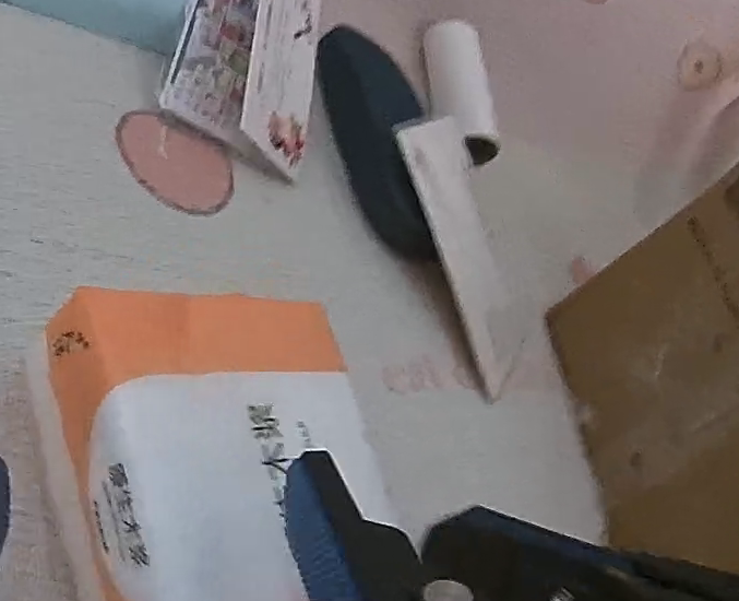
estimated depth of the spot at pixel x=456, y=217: 35 cm
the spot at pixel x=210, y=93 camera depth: 28 cm
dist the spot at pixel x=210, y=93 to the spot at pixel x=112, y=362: 18 cm
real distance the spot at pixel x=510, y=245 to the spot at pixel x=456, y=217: 12 cm
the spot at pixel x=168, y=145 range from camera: 26 cm
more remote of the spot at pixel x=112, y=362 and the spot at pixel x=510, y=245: the spot at pixel x=510, y=245
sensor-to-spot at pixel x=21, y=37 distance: 23 cm
